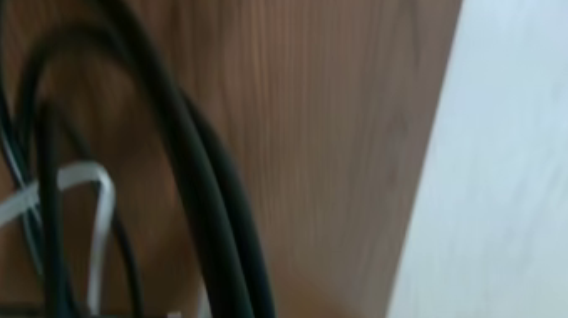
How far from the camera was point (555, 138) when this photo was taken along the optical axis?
542 millimetres

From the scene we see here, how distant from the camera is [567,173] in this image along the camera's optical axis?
1.819 ft

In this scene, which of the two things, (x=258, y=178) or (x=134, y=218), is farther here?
(x=258, y=178)

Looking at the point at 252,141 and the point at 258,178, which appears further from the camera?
the point at 258,178

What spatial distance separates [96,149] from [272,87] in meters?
0.131

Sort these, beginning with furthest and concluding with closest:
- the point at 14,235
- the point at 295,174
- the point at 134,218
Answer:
the point at 295,174
the point at 134,218
the point at 14,235

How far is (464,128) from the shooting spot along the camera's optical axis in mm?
611

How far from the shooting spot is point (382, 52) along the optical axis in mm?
455

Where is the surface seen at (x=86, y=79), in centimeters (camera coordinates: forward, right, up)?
(25.3, -9.1, 3.6)

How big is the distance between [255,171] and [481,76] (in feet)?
0.959

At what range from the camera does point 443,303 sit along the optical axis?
0.812 meters

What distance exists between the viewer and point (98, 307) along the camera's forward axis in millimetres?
331

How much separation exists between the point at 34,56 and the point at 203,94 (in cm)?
11.1

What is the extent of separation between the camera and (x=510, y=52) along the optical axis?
526mm

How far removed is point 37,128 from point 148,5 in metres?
0.076

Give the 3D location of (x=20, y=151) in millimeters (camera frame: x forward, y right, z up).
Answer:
(237, -115, 3)

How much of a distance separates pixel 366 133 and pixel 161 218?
9.12 inches

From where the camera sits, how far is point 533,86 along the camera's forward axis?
1.734 ft

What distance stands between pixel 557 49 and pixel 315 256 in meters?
0.299

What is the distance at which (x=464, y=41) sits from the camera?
0.552 meters

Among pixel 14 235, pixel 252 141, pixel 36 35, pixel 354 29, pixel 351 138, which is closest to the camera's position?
pixel 36 35

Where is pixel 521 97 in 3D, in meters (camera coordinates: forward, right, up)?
(0.543, 0.236, 0.060)

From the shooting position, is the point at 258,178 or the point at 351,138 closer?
the point at 258,178
